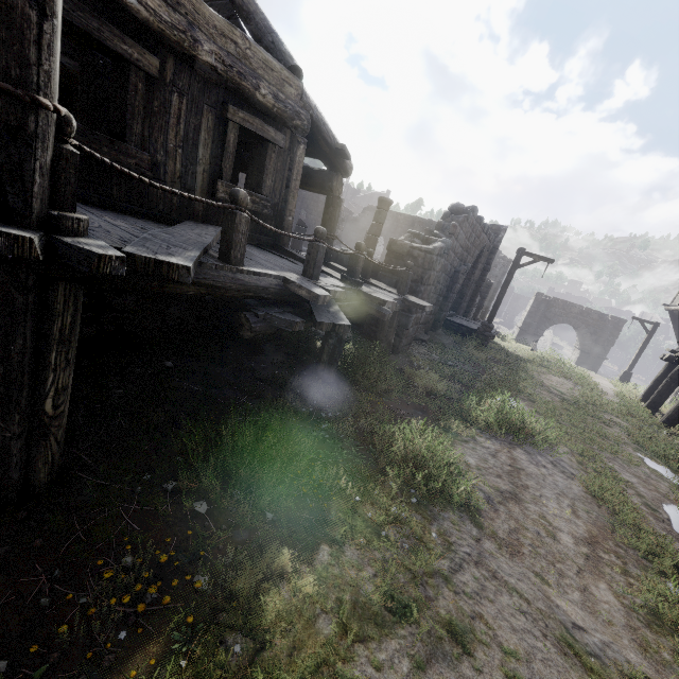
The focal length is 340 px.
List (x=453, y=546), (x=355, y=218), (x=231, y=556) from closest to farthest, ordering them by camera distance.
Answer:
(x=231, y=556) → (x=453, y=546) → (x=355, y=218)

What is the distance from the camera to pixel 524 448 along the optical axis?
619 cm

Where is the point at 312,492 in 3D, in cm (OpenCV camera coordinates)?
(-30, 172, 380)

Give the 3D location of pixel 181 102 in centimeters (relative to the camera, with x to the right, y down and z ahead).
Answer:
(-224, -336, 482)

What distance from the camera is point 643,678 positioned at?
2.78 metres

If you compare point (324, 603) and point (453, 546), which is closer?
point (324, 603)

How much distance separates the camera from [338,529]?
131 inches

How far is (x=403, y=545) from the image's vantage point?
308 cm

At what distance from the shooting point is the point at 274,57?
6145 millimetres

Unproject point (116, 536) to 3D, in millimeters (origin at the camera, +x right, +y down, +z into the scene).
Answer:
(-1779, 1568, 2705)

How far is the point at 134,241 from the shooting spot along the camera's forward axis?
2793 millimetres

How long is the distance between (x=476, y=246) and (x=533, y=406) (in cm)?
1001

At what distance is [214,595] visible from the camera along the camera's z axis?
2.48 m

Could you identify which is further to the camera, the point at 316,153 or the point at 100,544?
the point at 316,153

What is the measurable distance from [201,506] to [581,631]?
140 inches

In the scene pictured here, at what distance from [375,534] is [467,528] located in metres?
1.13

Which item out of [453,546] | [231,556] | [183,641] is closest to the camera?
[183,641]

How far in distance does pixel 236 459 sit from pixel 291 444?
767 mm

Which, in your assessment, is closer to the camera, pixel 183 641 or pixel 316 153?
pixel 183 641

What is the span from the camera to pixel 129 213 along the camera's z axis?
4.72 m

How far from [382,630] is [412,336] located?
8.98 m

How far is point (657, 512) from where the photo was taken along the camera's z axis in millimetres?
5465

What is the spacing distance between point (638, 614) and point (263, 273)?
5285 millimetres
